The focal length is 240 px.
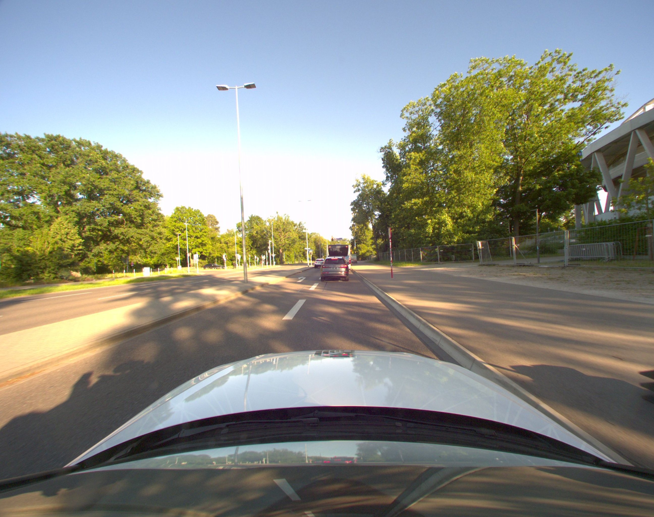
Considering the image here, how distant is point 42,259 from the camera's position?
22338 millimetres

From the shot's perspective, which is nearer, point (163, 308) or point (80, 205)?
point (163, 308)

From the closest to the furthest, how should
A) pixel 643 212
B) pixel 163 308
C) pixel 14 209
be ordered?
pixel 163 308
pixel 643 212
pixel 14 209

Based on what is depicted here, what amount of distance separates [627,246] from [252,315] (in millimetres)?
22040

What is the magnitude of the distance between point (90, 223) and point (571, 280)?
5054 cm

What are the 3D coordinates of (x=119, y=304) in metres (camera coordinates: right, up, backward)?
(-7.86, -1.72, -9.08)

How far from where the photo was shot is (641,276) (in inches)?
335

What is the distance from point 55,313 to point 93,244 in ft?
137

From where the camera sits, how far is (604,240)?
16336 mm

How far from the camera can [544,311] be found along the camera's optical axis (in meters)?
5.20

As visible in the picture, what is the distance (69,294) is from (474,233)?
32.6 meters

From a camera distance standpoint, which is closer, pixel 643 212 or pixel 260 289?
pixel 260 289

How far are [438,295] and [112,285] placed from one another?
23123 mm

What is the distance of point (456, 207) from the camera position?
116 feet

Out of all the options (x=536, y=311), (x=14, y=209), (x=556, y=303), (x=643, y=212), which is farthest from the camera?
(x=14, y=209)

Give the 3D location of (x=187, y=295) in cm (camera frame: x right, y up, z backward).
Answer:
(-578, -154, -981)

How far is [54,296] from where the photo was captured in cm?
1257

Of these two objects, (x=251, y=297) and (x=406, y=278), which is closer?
(x=251, y=297)

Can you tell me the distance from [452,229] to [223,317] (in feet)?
96.9

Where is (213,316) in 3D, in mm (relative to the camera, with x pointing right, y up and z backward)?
(-3232, -1603, -6720)

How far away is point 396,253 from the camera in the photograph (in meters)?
47.0

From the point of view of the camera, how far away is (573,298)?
6.16 metres

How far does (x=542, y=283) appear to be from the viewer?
29.0ft
